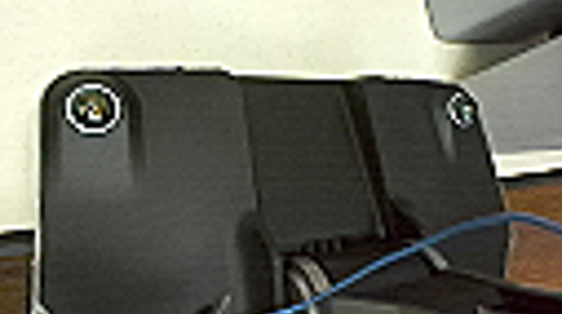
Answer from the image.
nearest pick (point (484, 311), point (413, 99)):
point (484, 311)
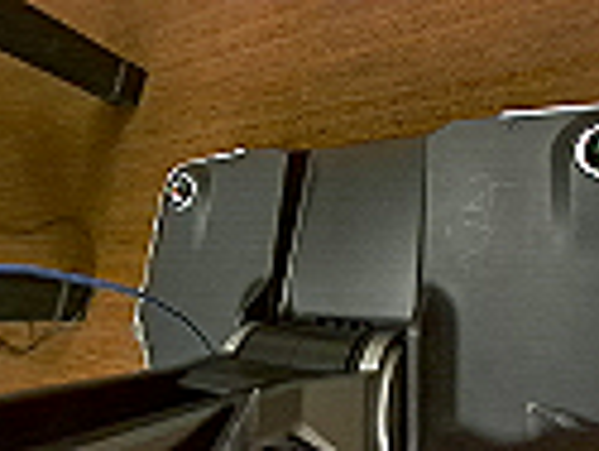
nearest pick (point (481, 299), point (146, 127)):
point (481, 299)
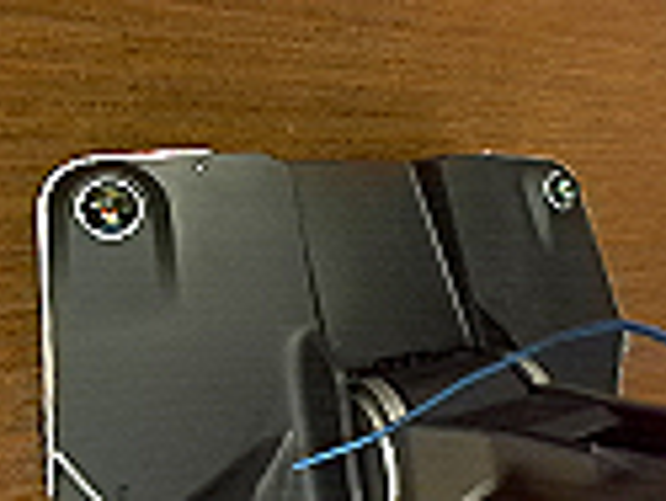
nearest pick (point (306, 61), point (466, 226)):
point (466, 226)
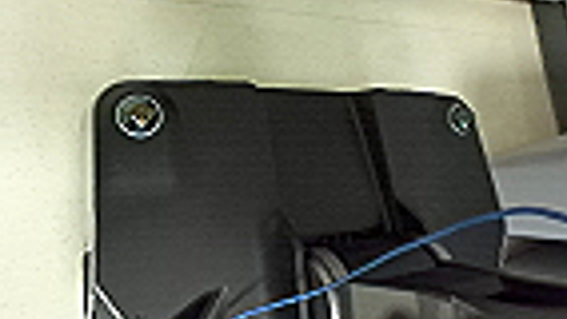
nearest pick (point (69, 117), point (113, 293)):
point (113, 293)
